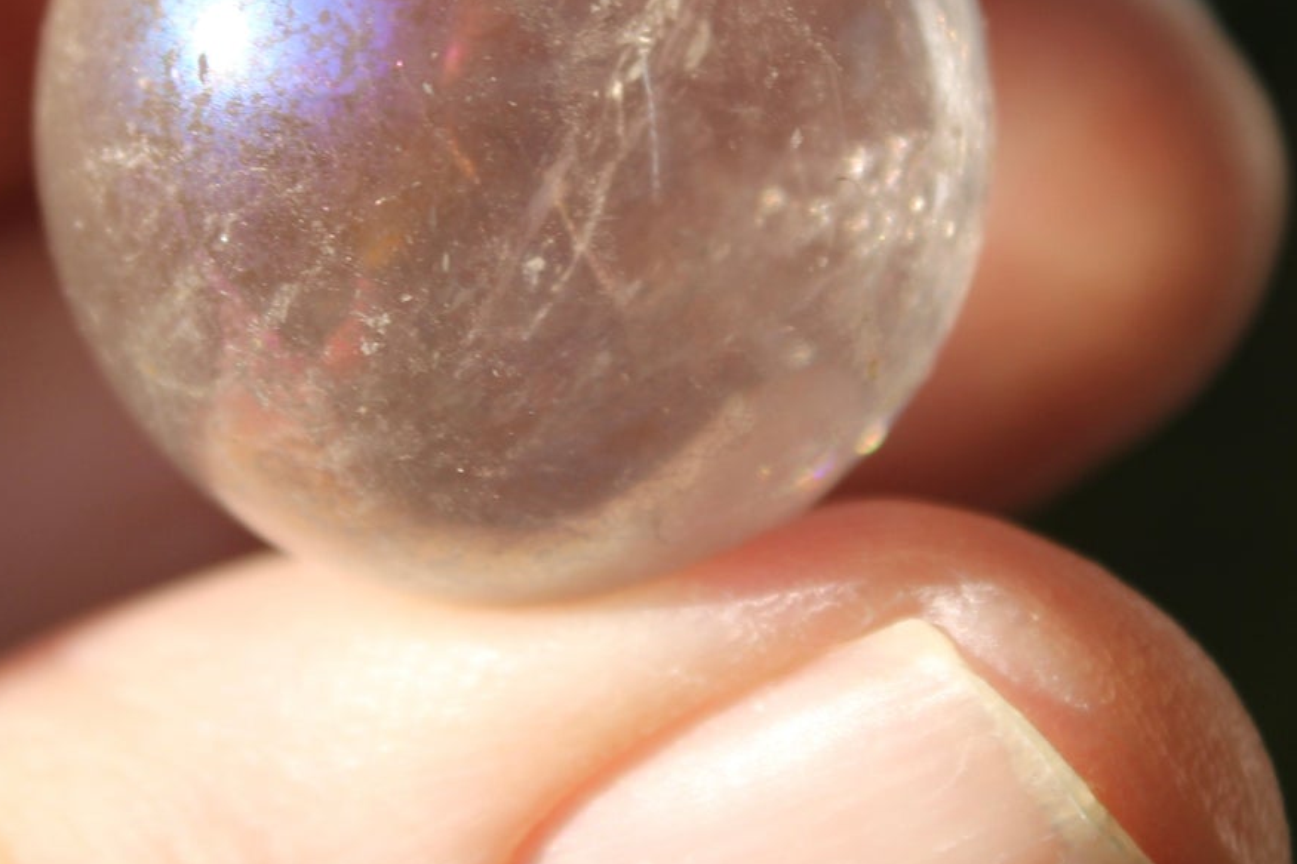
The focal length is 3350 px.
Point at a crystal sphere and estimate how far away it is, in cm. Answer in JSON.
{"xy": [515, 125], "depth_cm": 7.6}
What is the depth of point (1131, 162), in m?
0.101
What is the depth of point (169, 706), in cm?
8.4
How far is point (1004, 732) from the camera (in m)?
0.078
